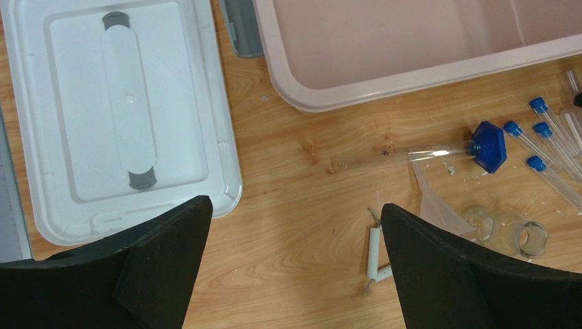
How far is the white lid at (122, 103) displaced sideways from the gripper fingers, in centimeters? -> Laterally, the white lid at (122, 103) lies away from the gripper tips by 19.9 cm to the left.
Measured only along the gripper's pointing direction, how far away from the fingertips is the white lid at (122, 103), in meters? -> Projected onto the approach axis, the distance from the fingertips to the white lid at (122, 103) comes to 0.183 m.
